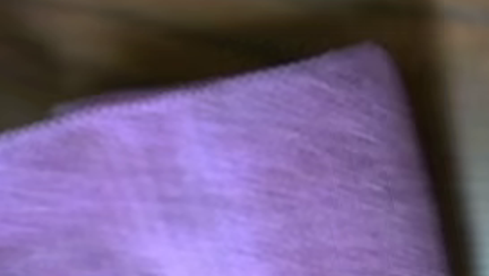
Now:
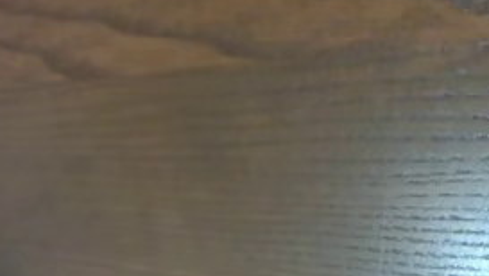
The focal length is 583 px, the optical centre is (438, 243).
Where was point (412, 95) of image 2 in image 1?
[461, 115]
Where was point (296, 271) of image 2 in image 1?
out of view
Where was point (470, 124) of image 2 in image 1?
out of view
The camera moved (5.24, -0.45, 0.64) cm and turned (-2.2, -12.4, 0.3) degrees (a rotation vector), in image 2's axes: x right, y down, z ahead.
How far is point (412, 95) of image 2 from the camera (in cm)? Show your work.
Same point in image 1: (461, 115)
Lens distortion: small
Without the rotation = (461, 115) rotated by (2.2, 12.4, -0.3) degrees = (591, 86)
Shift in x = 591 - 412 = 179 px
Pixels from centre = 591 - 438 = 153 px
Depth = (focal length * move right - pixels from centre * move ahead) / shift = (583 * 5.24 - 153 * 0.64) / 179 = (3054.92 - 97.92) / 179 = 2957 / 179 = 16.5 cm
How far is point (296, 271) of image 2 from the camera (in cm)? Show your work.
Same point in image 1: out of view, so can't triangulate
Depth ~ 21.0 cm
